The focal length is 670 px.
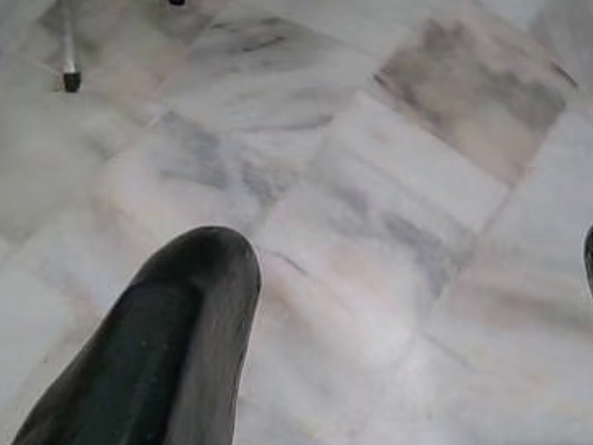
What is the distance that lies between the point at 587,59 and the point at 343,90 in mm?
460

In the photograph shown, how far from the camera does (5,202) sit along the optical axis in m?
1.008

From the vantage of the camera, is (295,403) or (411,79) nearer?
(295,403)

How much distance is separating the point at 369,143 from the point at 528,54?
1.237 feet

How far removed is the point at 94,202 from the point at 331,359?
434 millimetres

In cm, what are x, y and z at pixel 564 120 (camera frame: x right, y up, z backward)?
(45.3, 17.3, -110.7)

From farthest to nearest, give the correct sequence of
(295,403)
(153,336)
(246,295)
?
(295,403) > (246,295) > (153,336)

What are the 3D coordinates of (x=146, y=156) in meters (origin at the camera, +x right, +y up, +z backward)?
(-0.237, 0.105, -1.062)

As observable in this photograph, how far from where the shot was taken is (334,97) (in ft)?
3.740

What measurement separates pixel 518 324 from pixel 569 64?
559 millimetres

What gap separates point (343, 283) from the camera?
92.4cm

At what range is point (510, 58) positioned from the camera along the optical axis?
3.945ft

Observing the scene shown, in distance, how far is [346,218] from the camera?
38.93 inches

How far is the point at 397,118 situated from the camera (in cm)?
111.0

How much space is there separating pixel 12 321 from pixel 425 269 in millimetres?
568

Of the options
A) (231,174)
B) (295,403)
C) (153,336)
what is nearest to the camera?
(153,336)

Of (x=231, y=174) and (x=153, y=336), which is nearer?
(x=153, y=336)

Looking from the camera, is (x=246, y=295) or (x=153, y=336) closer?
(x=153, y=336)

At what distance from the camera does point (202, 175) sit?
3.400 ft

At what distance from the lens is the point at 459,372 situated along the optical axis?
2.784 feet

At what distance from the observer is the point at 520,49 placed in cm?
121.5

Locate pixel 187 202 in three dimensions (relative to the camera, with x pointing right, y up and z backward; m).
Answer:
(-0.163, 0.030, -1.006)

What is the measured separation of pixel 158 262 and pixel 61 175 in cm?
102.1
